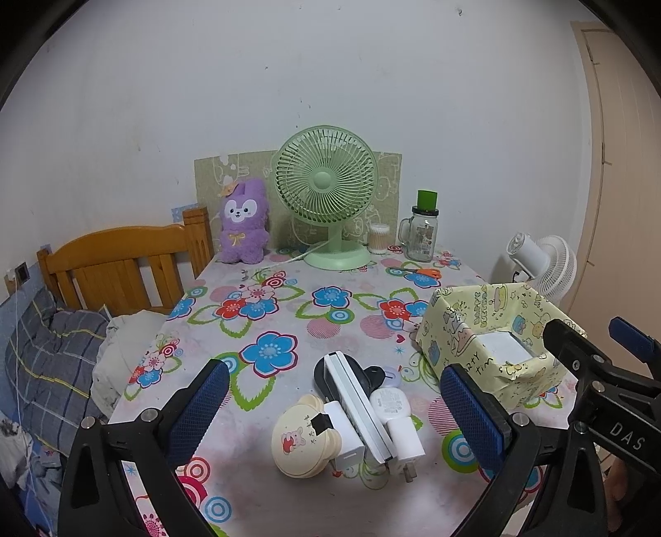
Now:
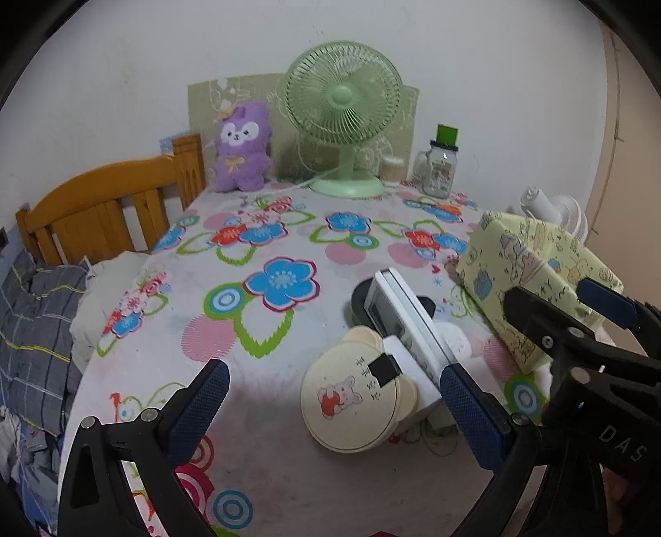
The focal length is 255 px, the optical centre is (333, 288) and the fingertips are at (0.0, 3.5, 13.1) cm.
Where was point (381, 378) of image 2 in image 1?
[317, 430]
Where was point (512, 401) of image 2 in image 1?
[448, 452]
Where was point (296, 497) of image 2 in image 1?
[260, 505]
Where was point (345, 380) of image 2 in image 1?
[297, 429]
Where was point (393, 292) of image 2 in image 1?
[335, 370]
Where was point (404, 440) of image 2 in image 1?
[344, 475]
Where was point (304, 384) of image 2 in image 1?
[274, 431]
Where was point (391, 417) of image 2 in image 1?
[321, 456]
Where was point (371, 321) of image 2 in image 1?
[327, 388]
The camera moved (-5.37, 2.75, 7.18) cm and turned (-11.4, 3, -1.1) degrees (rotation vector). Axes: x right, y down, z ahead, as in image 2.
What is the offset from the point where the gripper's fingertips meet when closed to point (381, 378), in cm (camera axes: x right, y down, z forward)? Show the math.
Match in image 1: (317, 430)
Lens distortion: too large to triangulate
Estimated depth ~ 13.7 cm
Right of the camera ~ 2.7 cm
Down from the camera ~ 5.1 cm
From the fingertips = (right, down, depth) - fingertips = (2.7, 5.1, 13.7) - (0.0, 3.5, 13.1) = (2.7, 1.6, 0.6) cm
Between the fingers? maybe
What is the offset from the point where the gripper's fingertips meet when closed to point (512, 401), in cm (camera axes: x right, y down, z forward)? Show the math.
Match in image 1: (448, 452)
Lens distortion: too large to triangulate
Estimated depth ~ 16.8 cm
Right of the camera ~ 15.8 cm
Down from the camera ~ 10.0 cm
From the fingertips = (right, down, depth) - fingertips = (15.8, 10.0, 16.8) - (0.0, 3.5, 13.1) = (15.8, 6.5, 3.7) cm
Between the fingers? no
